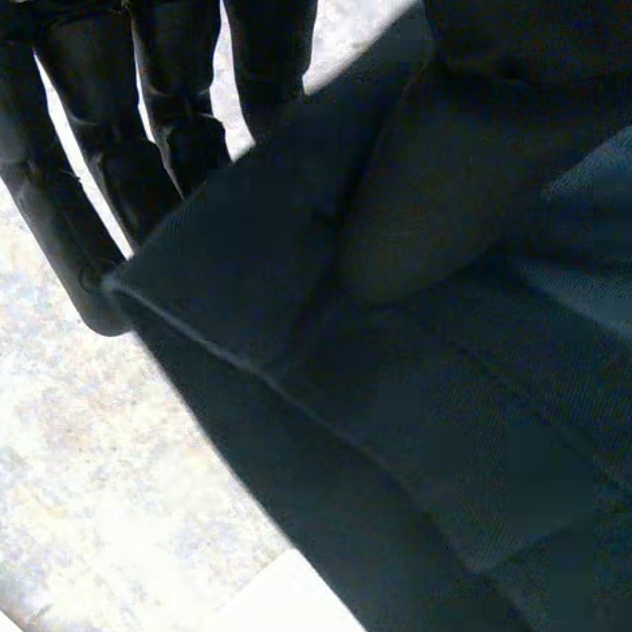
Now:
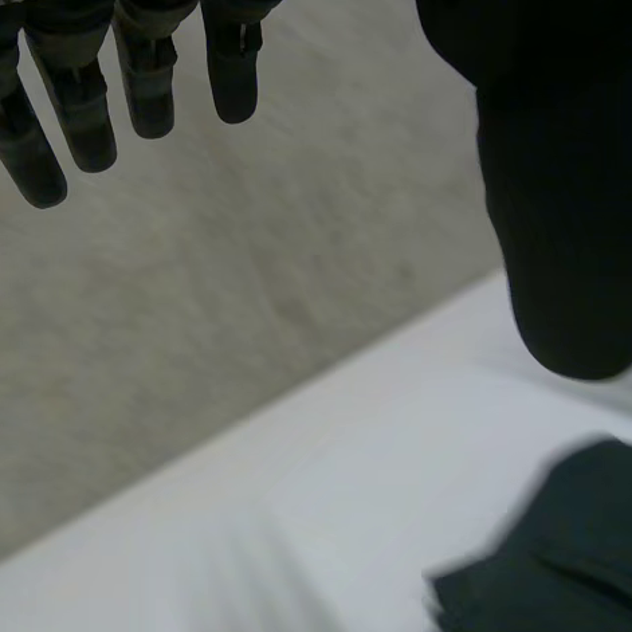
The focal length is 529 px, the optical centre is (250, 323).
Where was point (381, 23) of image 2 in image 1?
out of view
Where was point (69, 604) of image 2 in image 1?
out of view
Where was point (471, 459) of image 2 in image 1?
out of view
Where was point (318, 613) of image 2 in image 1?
out of view
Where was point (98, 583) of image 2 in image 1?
out of view
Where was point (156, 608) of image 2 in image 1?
out of view
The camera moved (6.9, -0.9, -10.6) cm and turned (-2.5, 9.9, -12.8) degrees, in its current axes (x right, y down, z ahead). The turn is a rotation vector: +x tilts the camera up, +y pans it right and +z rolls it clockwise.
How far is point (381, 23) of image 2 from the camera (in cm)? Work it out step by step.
Match in image 1: out of view, so can't triangulate
Depth ≈ 70.1 cm
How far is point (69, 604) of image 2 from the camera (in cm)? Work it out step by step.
Match in image 1: out of view, so can't triangulate
Depth ≈ 53.5 cm
